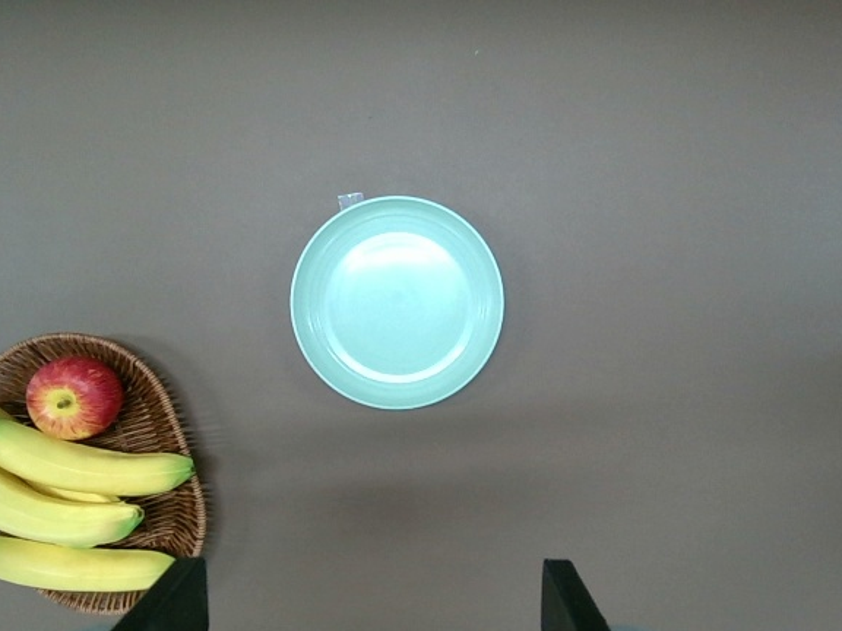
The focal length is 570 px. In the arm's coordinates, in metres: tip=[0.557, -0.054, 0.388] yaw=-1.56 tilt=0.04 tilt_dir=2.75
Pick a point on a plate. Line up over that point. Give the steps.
Plate: at (396, 285)
Spot straight below the gripper: (409, 370)
Gap right in the image ≈ -0.010 m
Gap up in the image ≈ 0.082 m
Image right, in the arm's axes = (cos(yaw), sin(yaw)) = (cos(-1.56), sin(-1.56)) = (0.011, -1.000)
Image up, in the arm's axes = (-sin(yaw), cos(yaw)) = (1.000, 0.011)
Move = gap right × image right + gap up × image up = -0.010 × (0.011, -1.000) + 0.082 × (1.000, 0.011) = (0.082, 0.011) m
Goal = tip + move = (0.557, -0.054) + (0.082, 0.011) = (0.639, -0.043) m
Length of the move = √(0.082² + 0.011²) = 0.083 m
Lined up before the move (within 0.02 m)? 0.083 ≥ 0.02, so no
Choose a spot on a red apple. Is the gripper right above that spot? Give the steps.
Red apple: at (75, 393)
Spot straight below the gripper: (409, 370)
Gap right in the image ≈ -0.295 m
Gap up in the image ≈ -0.008 m
Image right, in the arm's axes = (cos(yaw), sin(yaw)) = (cos(-1.56), sin(-1.56)) = (0.011, -1.000)
Image up, in the arm's axes = (-sin(yaw), cos(yaw)) = (1.000, 0.011)
Move = gap right × image right + gap up × image up = -0.295 × (0.011, -1.000) + (-0.008) × (1.000, 0.011) = (-0.011, 0.295) m
Goal = tip + move = (0.557, -0.054) + (-0.011, 0.295) = (0.546, 0.241) m
Length of the move = √((-0.011)² + 0.295²) = 0.295 m
Lined up (within 0.02 m)? 0.295 ≥ 0.02, so no
